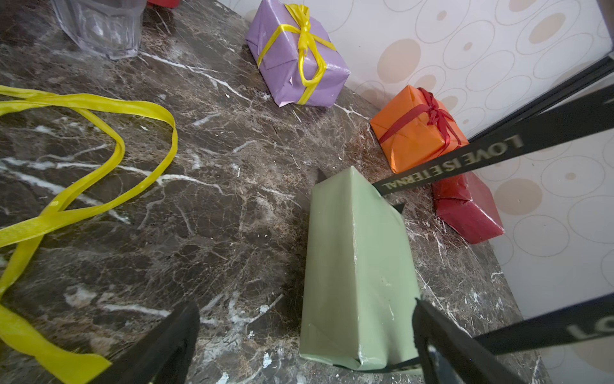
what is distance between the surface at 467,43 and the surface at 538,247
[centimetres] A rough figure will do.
Approximately 53 cm

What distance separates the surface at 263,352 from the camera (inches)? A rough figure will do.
Approximately 8 in

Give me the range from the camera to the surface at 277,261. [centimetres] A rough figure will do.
Approximately 24 cm

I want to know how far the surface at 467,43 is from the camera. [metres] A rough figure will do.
Approximately 0.51 m

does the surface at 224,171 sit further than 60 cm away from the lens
No

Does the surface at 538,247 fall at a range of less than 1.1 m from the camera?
Yes

